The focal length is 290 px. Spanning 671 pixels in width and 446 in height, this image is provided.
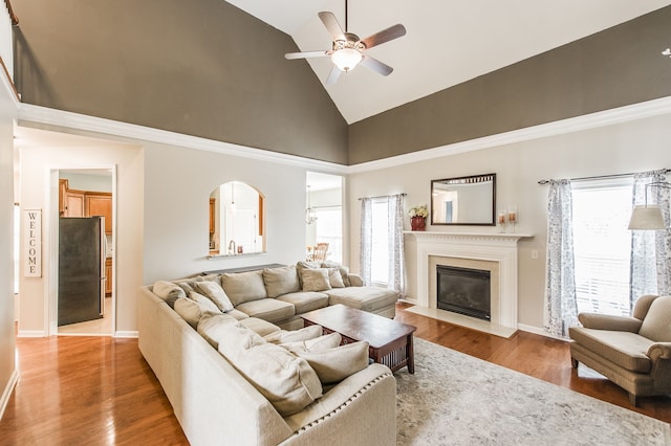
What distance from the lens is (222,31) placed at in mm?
4656

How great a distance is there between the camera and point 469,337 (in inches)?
159

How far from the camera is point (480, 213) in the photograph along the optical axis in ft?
15.6

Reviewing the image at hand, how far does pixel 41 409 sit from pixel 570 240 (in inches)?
236

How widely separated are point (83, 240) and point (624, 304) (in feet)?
25.1

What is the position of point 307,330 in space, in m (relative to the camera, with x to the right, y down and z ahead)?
(-0.22, 0.85, 2.28)

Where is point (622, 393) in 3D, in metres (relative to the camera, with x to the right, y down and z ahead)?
(2.68, 1.59, 2.70)

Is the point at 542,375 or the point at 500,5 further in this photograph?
the point at 500,5

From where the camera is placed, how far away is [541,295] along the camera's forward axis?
13.6 feet

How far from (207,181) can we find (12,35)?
2463 millimetres

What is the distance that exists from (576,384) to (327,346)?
271 centimetres

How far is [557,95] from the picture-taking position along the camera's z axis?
398 cm

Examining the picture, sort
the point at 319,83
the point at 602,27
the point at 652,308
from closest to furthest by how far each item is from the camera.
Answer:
the point at 652,308, the point at 602,27, the point at 319,83

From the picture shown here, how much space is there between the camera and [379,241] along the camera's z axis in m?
6.43

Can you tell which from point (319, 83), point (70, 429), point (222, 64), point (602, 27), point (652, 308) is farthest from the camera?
point (319, 83)

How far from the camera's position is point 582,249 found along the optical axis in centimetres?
388

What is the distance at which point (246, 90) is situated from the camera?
498 cm

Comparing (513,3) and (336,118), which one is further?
(336,118)

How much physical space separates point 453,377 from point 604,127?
11.9ft

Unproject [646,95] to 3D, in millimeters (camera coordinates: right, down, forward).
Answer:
(3629, -1487, 3367)

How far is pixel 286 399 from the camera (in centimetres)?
137

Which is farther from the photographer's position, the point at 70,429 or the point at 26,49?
the point at 26,49

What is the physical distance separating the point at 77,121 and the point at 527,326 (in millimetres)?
6603
